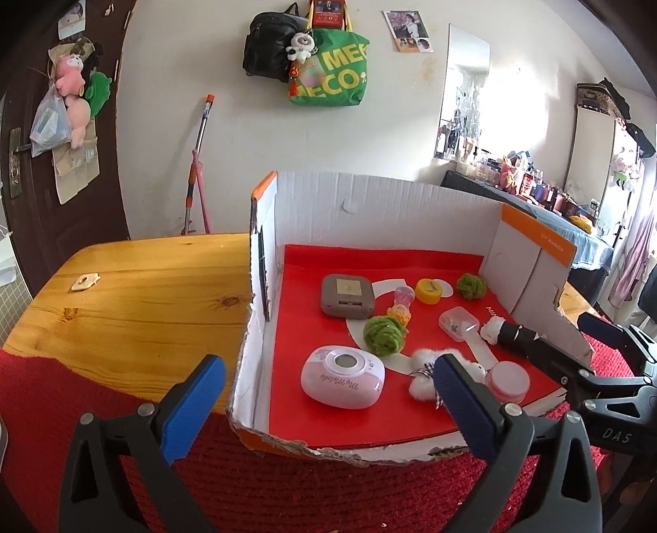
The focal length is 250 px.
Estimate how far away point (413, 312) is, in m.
0.24
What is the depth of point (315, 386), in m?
0.14
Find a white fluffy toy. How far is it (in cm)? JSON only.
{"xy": [427, 369], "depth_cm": 15.9}
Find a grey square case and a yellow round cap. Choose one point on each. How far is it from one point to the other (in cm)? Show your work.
Grey square case: pixel (347, 295), depth ≈ 21.9 cm
Yellow round cap: pixel (427, 290), depth ≈ 24.9 cm
Offset in the image plane ≈ 8.7 cm
Depth offset = 24.9 − 21.9 = 3.0 cm
Straight-line distance = √(offset in the image plane² + depth offset²) = √(8.7² + 3.0²) = 9.2 cm
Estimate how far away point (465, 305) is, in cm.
25.0
